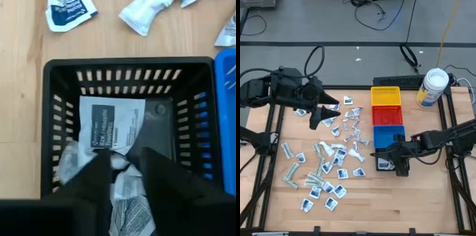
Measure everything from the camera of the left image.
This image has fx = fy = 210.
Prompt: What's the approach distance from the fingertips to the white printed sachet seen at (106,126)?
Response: 6.5 centimetres.

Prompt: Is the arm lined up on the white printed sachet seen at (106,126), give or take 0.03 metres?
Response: Yes.

